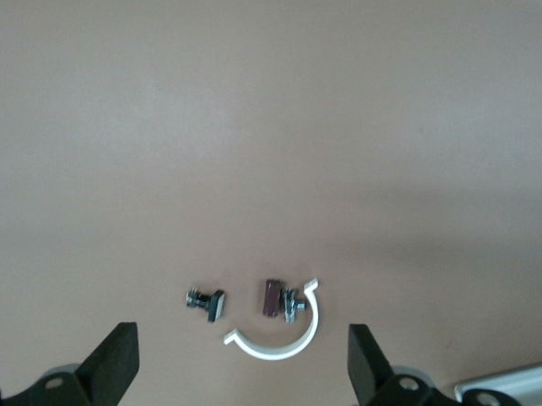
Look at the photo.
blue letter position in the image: not found
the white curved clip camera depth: 634mm
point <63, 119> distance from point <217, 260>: 359mm
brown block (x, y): <271, 296>
